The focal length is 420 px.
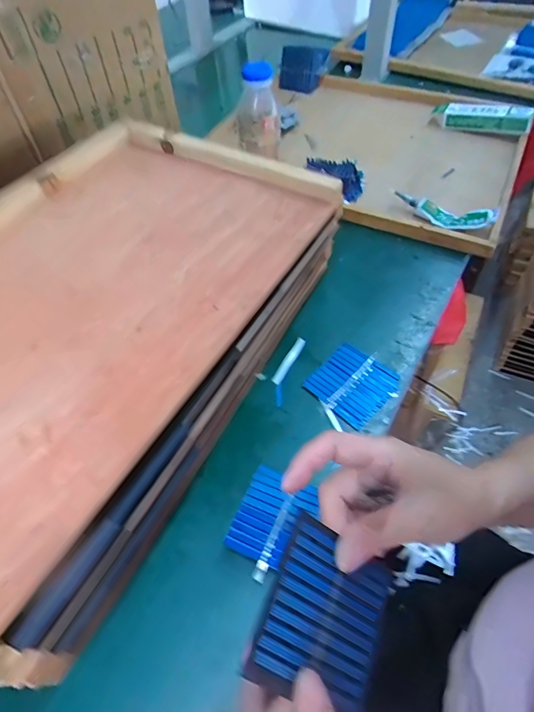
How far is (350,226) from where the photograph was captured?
1.912 ft

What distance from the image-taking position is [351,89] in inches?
31.27

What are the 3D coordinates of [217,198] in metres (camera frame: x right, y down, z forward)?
(-0.052, -0.164, 0.437)

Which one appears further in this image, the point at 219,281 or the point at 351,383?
the point at 351,383

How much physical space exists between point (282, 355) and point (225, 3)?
3.993ft

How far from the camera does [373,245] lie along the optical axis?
1.870 ft

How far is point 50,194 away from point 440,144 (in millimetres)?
622

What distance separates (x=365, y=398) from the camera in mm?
420

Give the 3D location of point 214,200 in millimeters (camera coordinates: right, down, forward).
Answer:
(-55, -162, 434)

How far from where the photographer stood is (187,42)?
1.004 m

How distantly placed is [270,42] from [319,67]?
476mm

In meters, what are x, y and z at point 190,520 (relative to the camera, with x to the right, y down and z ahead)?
(-0.065, 0.139, 0.353)

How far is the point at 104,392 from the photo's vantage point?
0.306m

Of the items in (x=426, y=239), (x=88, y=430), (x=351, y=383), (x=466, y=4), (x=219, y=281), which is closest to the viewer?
(x=88, y=430)

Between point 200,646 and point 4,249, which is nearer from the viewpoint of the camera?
point 200,646

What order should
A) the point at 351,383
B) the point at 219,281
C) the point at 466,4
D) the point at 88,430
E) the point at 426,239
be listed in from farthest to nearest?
the point at 466,4 → the point at 426,239 → the point at 351,383 → the point at 219,281 → the point at 88,430

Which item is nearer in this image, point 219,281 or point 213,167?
point 219,281

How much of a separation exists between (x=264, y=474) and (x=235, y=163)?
0.335 metres

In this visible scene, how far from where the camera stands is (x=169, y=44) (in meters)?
1.090

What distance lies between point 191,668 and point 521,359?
123.9 cm

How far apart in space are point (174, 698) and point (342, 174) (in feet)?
2.085

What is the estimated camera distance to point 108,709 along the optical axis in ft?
0.939

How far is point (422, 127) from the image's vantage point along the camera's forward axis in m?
0.712
